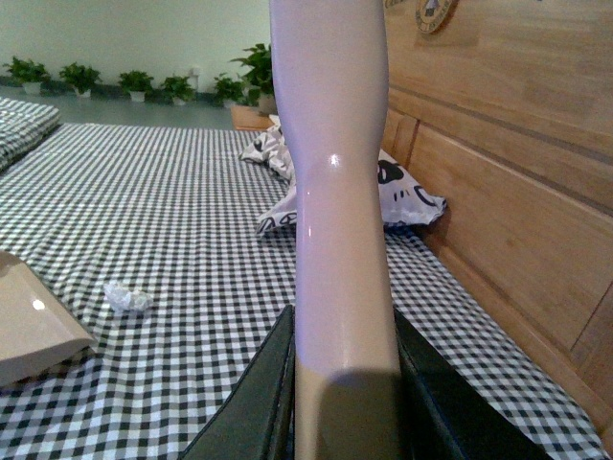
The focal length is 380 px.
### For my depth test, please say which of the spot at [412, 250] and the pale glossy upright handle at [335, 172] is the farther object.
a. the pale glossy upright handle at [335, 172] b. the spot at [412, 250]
b.

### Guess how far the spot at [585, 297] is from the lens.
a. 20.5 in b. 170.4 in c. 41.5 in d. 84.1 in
a.

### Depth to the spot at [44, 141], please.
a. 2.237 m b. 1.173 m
b.

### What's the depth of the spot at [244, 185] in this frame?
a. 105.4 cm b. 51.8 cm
a.

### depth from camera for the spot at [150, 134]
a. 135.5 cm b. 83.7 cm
a.

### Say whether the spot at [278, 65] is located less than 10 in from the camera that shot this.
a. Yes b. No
a.

